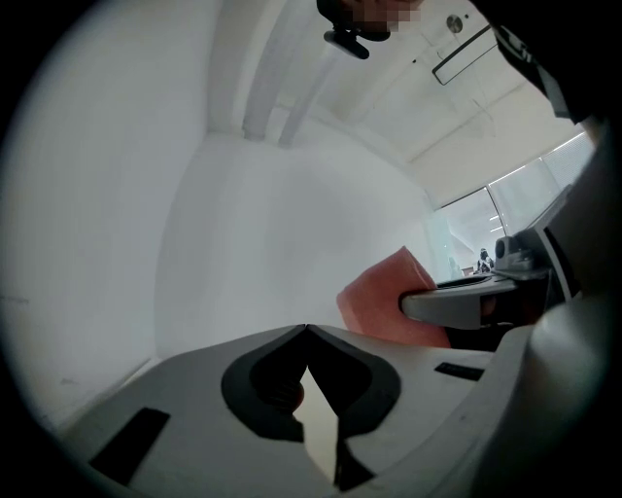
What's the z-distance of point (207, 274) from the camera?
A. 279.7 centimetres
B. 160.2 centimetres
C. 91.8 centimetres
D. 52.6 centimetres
D

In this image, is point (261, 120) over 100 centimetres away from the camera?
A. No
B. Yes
A

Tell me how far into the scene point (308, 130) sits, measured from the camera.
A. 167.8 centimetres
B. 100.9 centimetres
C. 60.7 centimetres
B

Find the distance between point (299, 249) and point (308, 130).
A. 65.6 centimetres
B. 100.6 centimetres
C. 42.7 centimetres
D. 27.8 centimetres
B

